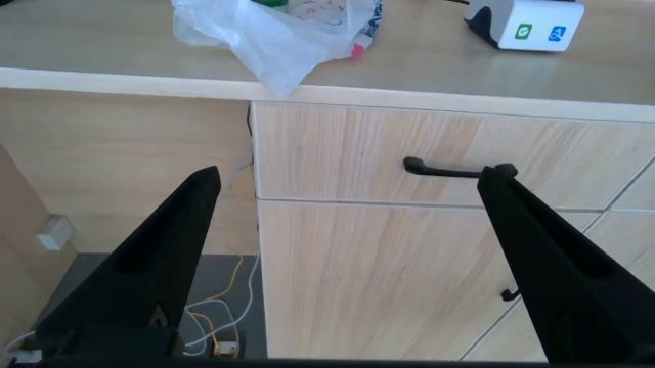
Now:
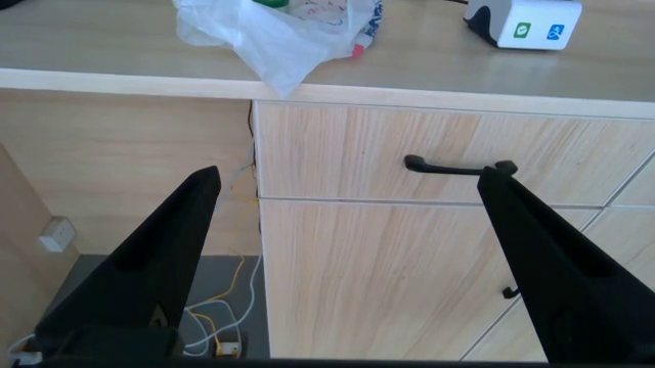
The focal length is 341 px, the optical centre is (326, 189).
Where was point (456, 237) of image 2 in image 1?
[456, 239]
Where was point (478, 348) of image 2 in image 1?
[477, 348]
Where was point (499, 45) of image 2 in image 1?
[500, 46]
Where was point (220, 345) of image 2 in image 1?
[218, 344]
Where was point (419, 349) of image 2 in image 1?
[417, 350]
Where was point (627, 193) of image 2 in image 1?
[628, 196]
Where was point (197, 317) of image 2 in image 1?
[194, 316]
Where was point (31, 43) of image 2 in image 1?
[26, 41]
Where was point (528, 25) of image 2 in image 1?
[529, 26]
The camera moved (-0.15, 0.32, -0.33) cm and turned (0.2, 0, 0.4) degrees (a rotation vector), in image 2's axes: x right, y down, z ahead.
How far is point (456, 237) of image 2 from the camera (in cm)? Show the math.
Match in image 1: (456, 239)
Lens distortion: small
Without the rotation = (456, 239) rotated by (-0.2, 0, -0.4) degrees = (456, 239)
Parallax in y = 239 - 237 = 2 px, too small to triangulate
Depth by eye ≈ 46.7 cm
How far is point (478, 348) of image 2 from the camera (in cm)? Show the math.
Match in image 1: (477, 348)
Lens distortion: small
Without the rotation = (477, 348) rotated by (-0.2, 0, -0.4) degrees = (478, 348)
Parallax in x = 478 - 478 = 0 px, too small to triangulate
Depth by eye ≈ 74.5 cm
